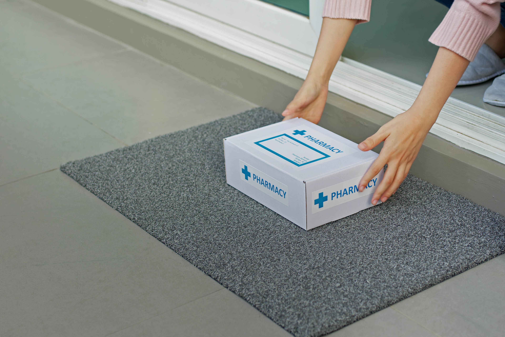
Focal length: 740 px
<question>how long is the white shipping label at (x=302, y=146) actually, not in the image
Use meters. A rough figure will do.</question>
<answer>approx. 0.2 metres</answer>
